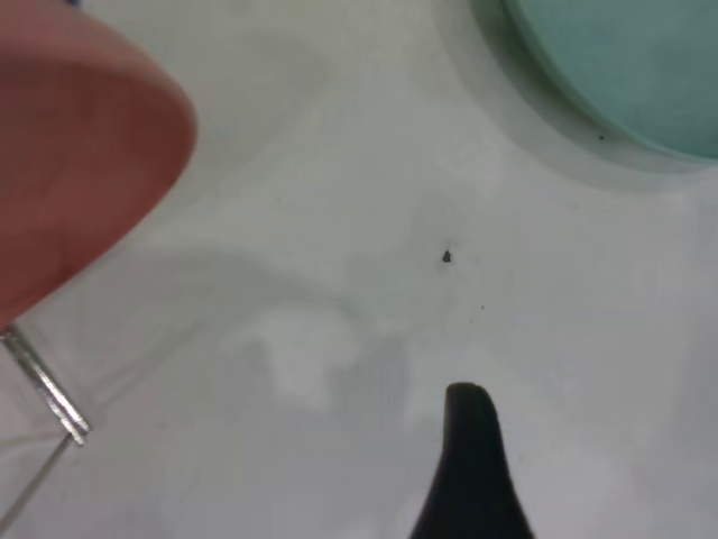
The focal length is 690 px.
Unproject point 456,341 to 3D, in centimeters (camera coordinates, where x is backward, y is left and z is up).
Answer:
(-27.3, -3.6, -2.6)

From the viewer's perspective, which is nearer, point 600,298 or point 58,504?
point 58,504

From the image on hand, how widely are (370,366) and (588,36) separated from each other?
175 mm

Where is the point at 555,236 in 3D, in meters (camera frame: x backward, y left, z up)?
(-0.293, -0.081, 0.018)

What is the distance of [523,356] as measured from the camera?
0.284m

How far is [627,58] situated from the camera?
0.312 meters

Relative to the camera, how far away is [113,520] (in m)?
0.226

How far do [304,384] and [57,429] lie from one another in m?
0.082

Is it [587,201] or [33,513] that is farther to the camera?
[587,201]

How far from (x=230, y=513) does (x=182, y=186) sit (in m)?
0.114

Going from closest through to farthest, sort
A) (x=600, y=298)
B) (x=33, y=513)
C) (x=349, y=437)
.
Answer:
(x=33, y=513)
(x=349, y=437)
(x=600, y=298)

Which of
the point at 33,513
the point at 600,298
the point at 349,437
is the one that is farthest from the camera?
the point at 600,298

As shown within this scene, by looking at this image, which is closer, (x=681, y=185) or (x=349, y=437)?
(x=349, y=437)

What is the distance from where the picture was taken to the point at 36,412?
220mm

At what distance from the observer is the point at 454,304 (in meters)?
0.274

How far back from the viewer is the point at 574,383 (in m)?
0.292

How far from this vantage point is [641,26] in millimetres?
316

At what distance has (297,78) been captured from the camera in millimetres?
258

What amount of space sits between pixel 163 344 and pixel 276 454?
2.19 inches

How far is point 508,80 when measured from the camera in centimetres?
29.0

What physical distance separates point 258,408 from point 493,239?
116 millimetres

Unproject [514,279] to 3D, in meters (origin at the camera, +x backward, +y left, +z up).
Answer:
(-0.285, -0.061, -0.001)

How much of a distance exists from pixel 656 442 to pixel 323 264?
171 mm
